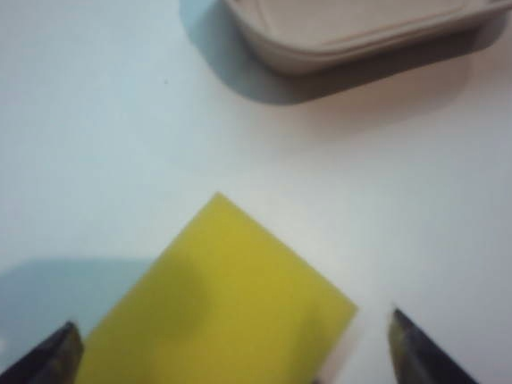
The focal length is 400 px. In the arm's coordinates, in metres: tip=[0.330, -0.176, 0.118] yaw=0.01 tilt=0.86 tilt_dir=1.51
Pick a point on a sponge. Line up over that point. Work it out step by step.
Sponge: pixel (221, 304)
Going straight down, the gripper lands at: (233, 327)
Gap right in the picture ≈ -0.005 m
Gap up in the picture ≈ 0.008 m
Picture right, in the arm's axes = (cos(yaw), sin(yaw)) = (cos(0.01), sin(0.01)) = (1.000, 0.010)
Picture up, in the arm's axes = (-sin(yaw), cos(yaw)) = (-0.010, 1.000)
Move = gap right · picture right + gap up · picture up = -0.005 · (1.000, 0.010) + 0.008 · (-0.010, 1.000) = (-0.005, 0.008) m
New position = tip + move = (0.330, -0.176) + (-0.005, 0.008) = (0.325, -0.168) m
Distance to move = √((-0.005)² + 0.008²) = 0.009 m
Lined up to begin with (within 0.02 m)? 0.009 < 0.02, so yes
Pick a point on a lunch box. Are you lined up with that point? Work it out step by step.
Lunch box: pixel (291, 57)
Going straight down, the gripper lands at: (233, 327)
Gap right in the picture ≈ 0.019 m
Gap up in the picture ≈ 0.109 m
Picture right, in the arm's axes = (cos(yaw), sin(yaw)) = (cos(0.01), sin(0.01)) = (1.000, 0.010)
Picture up, in the arm's axes = (-sin(yaw), cos(yaw)) = (-0.010, 1.000)
Move = gap right · picture right + gap up · picture up = 0.019 · (1.000, 0.010) + 0.109 · (-0.010, 1.000) = (0.018, 0.109) m
New position = tip + move = (0.330, -0.176) + (0.018, 0.109) = (0.348, -0.067) m
Distance to move = √(0.018² + 0.109²) = 0.110 m
Lined up (within 0.02 m)? 0.110 ≥ 0.02, so no
